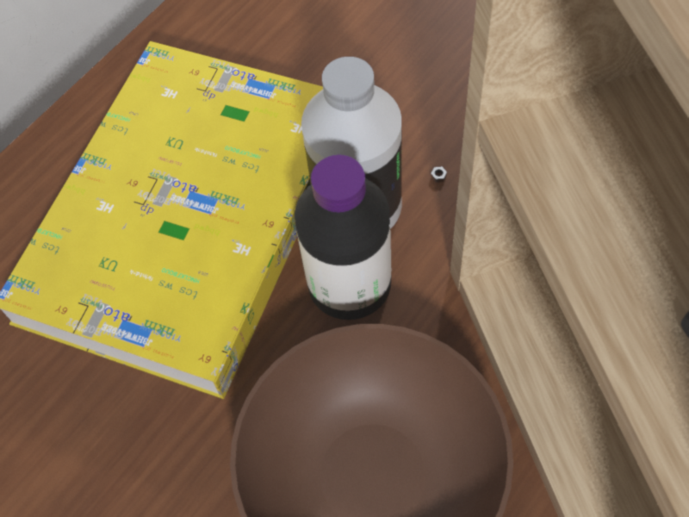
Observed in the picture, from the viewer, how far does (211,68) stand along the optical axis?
68.7 cm

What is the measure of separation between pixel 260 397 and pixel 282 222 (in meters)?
0.128

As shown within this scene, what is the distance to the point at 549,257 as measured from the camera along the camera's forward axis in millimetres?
420

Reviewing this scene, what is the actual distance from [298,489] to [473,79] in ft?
0.875

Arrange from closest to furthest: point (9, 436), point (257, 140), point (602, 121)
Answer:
point (602, 121) < point (9, 436) < point (257, 140)

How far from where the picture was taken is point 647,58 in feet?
1.504

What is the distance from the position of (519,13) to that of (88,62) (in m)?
0.622

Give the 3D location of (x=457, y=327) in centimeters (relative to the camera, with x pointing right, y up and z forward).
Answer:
(7.4, -4.5, 61.1)

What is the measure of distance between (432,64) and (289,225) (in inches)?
7.41

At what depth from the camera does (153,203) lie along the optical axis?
633 millimetres

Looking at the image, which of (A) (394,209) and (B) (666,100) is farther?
(A) (394,209)

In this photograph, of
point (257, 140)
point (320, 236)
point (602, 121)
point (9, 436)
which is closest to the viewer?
point (602, 121)

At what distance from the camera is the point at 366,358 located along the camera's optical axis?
57.5cm

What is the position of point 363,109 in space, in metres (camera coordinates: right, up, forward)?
(0.011, 0.087, 0.546)

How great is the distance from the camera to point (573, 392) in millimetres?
570

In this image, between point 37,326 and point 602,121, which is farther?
point 37,326

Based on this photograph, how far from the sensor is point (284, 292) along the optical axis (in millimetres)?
630

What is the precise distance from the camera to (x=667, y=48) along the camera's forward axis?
0.261m

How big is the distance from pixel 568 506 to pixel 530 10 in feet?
0.950

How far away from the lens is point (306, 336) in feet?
2.013

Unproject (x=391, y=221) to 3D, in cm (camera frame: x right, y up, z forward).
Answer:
(3.2, 2.6, 64.1)

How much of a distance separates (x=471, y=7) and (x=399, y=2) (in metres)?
0.058

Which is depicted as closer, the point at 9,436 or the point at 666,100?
the point at 666,100
